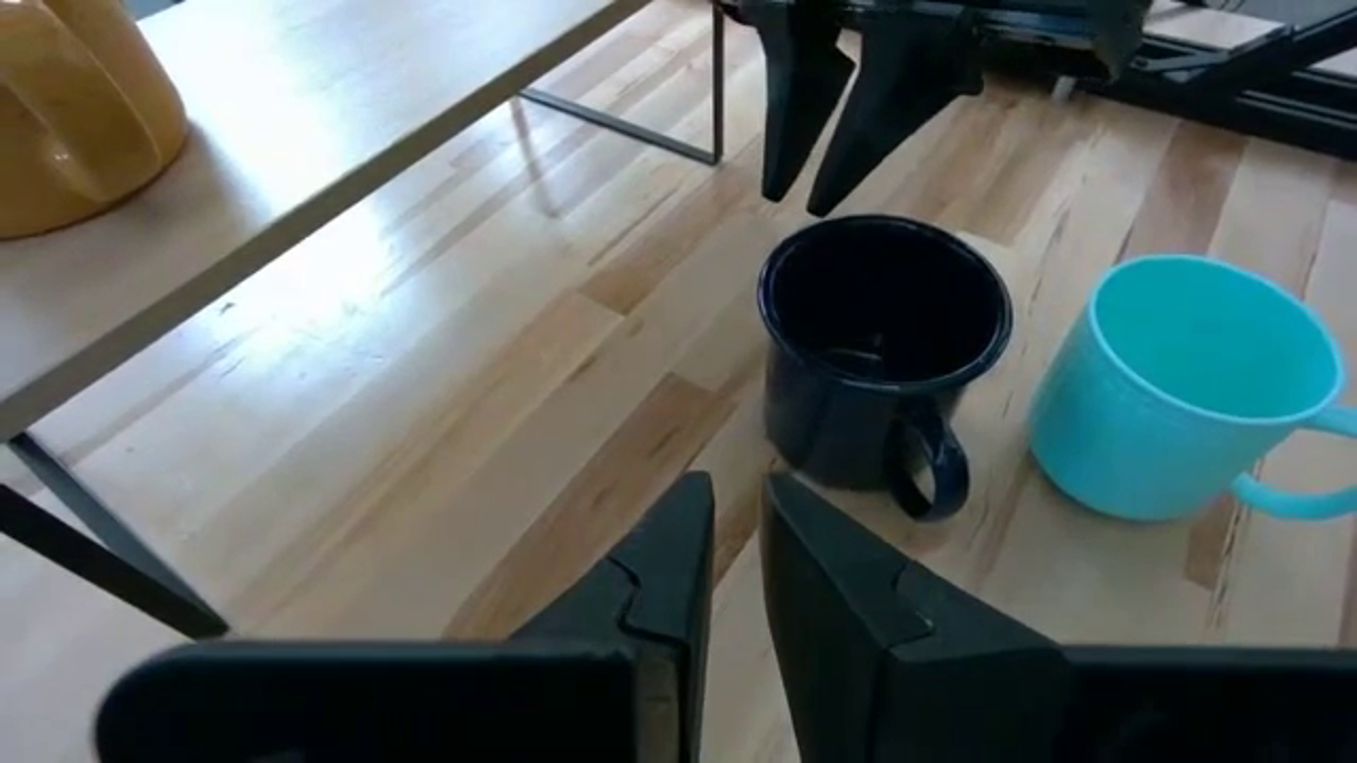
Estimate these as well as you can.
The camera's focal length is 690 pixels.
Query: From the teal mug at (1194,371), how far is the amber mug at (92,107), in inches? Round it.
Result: Roughly 17 in in a straight line.
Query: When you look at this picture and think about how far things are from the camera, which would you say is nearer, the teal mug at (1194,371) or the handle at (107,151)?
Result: The handle sits closer.
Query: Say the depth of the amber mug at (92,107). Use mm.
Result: Its depth is about 198 mm.
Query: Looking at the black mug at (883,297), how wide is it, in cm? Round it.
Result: Looks like 8 cm.
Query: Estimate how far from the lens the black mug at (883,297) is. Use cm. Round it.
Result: Maybe 34 cm.
